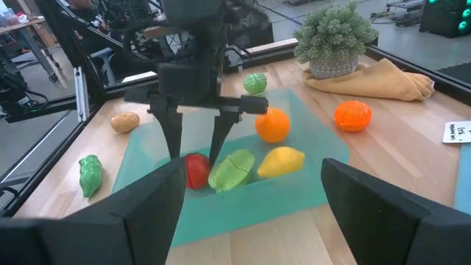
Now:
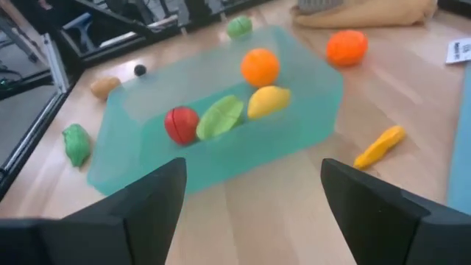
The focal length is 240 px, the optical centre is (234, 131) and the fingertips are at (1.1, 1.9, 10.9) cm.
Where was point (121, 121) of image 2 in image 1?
[138, 160]
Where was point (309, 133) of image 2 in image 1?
[315, 195]
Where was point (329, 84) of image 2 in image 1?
[336, 152]
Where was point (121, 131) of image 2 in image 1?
[137, 169]
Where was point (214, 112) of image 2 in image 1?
[227, 164]
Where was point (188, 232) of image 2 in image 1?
out of view
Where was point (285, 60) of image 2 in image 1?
[296, 122]
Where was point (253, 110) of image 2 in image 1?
[267, 168]
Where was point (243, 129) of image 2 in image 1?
[255, 186]
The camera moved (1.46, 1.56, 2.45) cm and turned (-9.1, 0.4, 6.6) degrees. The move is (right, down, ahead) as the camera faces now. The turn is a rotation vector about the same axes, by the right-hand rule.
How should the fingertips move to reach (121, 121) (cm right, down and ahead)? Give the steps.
In image 1: (138, 160)
Lens distortion: small
Corrected for the turn = (138, 160) rotated by (9.1, -0.4, -6.6) degrees = (139, 133)
Parallax in x = 139 - 121 = 18 px
Pixels from centre = 139 - 234 = -95 px
Depth = (focal length * move right - pixels from centre * move ahead) / parallax = (240 * 1.46 - (-95) * 2.45) / 18 = (350.4 - (-232.75)) / 18 = 583.15 / 18 = 32.4 cm
Right of the camera: about -15.5 cm
Down from the camera: about -1.2 cm
Offset = (right, down, depth) - fingertips = (-15.5, -1.2, 32.4) - (1.1, 1.9, 10.9) = (-16.6, -3.1, 21.5) cm
Between the fingers? no
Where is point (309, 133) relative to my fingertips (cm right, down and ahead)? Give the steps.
In image 1: (315, 195)
Lens distortion: small, but there's too little parallax to triangulate reliably
Depth by eye: about 23.8 cm
Right of the camera = (x - centre x) * depth / focal length = (309 - 234) * 23.8 / 240 = 7.4 cm
Down from the camera = (y - centre y) * depth / focal length = (133 - 131) * 23.8 / 240 = 0.2 cm
Offset = (right, down, depth) - fingertips = (7.4, 0.2, 23.8) - (1.1, 1.9, 10.9) = (6.3, -1.7, 12.9) cm
Between the fingers? no
